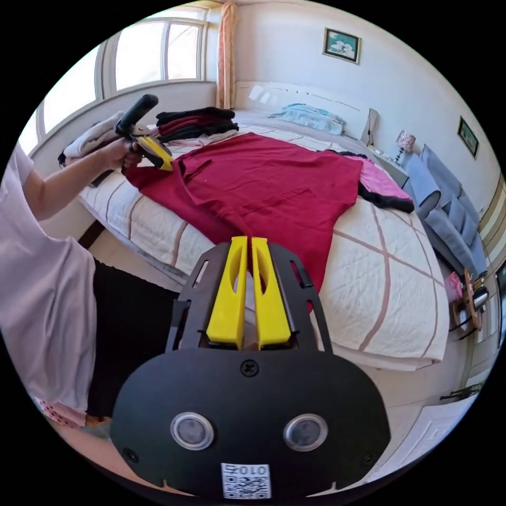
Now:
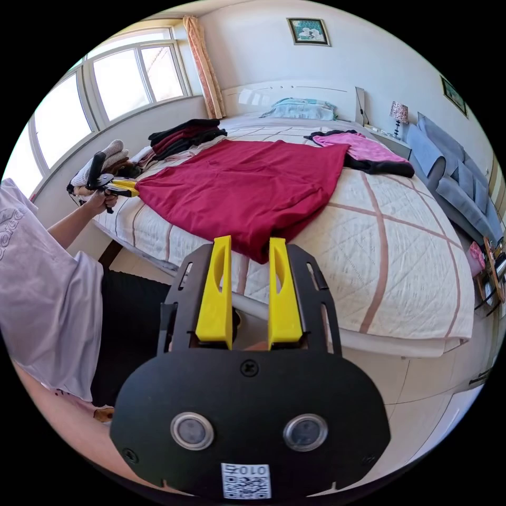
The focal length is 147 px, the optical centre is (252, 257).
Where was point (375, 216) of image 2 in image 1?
[383, 255]
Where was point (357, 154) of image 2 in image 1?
[369, 185]
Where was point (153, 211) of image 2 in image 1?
[160, 204]
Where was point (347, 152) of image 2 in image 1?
[359, 179]
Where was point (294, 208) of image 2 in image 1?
moved
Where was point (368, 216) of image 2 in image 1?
[377, 255]
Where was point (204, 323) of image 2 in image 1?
moved
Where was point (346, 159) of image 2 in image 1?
[359, 187]
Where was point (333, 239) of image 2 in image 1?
[351, 274]
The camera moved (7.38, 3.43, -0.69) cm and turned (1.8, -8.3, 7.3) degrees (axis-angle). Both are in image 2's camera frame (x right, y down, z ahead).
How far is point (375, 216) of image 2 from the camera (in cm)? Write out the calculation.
In image 1: (383, 255)
Lens distortion: too large to triangulate
Estimated depth ≈ 18.3 cm
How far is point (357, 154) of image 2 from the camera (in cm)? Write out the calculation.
In image 1: (369, 185)
Lens distortion: too large to triangulate
Estimated depth ≈ 28.0 cm
